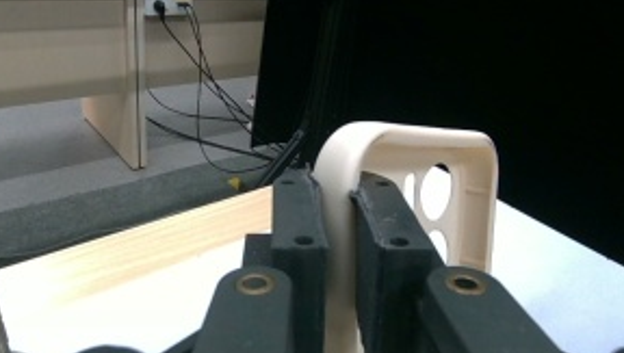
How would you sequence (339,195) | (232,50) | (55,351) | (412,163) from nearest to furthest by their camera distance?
(339,195), (412,163), (55,351), (232,50)

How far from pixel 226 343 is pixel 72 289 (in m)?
0.435

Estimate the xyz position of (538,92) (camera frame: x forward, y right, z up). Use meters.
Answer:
(1.100, 0.520, 0.194)

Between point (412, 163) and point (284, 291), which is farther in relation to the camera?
point (412, 163)

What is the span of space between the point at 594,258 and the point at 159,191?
4.800ft

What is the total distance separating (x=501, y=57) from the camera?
45.19 inches

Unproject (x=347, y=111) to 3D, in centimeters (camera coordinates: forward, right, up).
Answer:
(157.5, 11.8, 21.6)

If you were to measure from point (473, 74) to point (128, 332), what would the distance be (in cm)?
107.6

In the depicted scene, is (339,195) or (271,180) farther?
(271,180)

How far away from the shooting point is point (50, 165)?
1768 millimetres

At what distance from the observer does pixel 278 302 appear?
6.7 centimetres

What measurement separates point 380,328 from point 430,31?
4.259ft

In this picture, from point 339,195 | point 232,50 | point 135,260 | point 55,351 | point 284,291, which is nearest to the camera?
point 284,291

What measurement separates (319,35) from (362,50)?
148mm

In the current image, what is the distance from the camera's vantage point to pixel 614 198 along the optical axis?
102.9 cm

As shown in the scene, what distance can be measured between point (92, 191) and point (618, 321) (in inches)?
63.61

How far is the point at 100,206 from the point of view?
159.0 centimetres

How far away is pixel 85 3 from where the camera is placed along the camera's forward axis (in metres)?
1.429

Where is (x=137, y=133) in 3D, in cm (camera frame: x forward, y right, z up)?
(175.4, -66.1, 16.4)

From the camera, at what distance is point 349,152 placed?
11.7cm

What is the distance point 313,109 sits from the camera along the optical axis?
62.65 inches

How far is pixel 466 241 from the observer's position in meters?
0.192
